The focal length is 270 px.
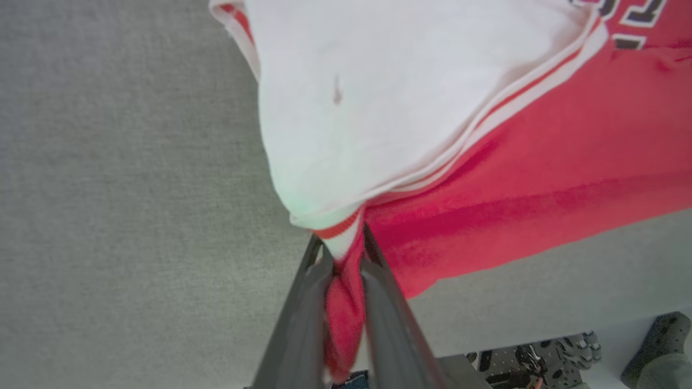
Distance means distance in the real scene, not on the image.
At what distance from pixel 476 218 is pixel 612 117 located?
81mm

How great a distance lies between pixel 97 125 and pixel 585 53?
8.35 inches

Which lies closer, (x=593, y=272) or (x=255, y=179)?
(x=255, y=179)

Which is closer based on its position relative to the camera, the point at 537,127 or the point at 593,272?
the point at 537,127

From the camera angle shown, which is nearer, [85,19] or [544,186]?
[85,19]

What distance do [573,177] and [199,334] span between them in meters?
0.22

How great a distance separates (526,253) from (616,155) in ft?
0.22

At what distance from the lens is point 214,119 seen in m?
0.11

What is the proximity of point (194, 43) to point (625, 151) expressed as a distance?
21.2cm

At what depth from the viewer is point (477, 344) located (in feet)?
0.56

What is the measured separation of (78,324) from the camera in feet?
0.44

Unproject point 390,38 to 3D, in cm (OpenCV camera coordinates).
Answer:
(1.7, -5.6, 10.2)

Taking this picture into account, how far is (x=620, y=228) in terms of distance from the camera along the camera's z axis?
0.480 feet

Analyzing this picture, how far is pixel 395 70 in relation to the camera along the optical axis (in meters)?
0.10

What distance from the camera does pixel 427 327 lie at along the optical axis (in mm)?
160

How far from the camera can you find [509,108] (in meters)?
0.11

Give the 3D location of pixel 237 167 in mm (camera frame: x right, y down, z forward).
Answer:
(-48, -8, 117)

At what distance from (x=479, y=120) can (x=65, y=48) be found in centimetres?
17.3

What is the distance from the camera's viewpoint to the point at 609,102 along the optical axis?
0.394 feet

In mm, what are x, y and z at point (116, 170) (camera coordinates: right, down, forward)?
(-101, -6, 113)

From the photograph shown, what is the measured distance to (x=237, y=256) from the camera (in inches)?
5.12
